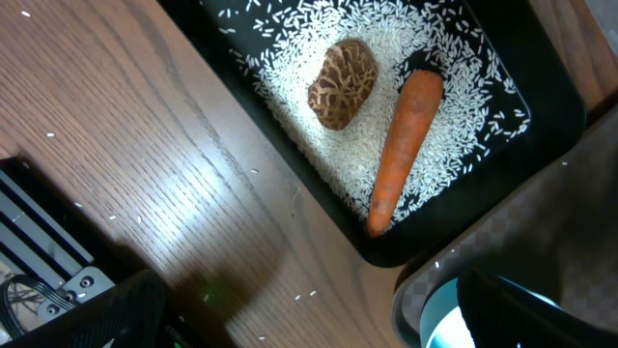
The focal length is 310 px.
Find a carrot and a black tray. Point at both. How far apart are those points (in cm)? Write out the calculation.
Carrot: at (421, 92), depth ≈ 22.1 cm
Black tray: at (419, 236), depth ≈ 26.2 cm
Gap in the image plane ≈ 11.0 cm
Depth gap = 26.2 - 22.1 = 4.1 cm
Straight-line distance = sqrt(gap in the image plane^2 + depth gap^2) = sqrt(11.0^2 + 4.1^2) = 11.7 cm
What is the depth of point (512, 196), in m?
0.268
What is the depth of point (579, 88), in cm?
25.0
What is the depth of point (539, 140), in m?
0.247
